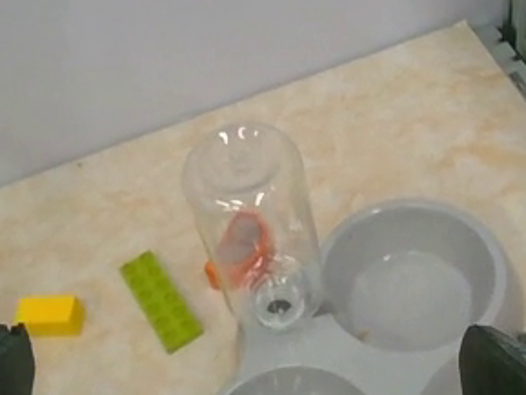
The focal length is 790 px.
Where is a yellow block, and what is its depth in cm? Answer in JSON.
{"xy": [51, 315], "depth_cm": 64.2}
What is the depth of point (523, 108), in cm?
70.1
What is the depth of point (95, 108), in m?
0.744
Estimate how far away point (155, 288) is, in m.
0.656
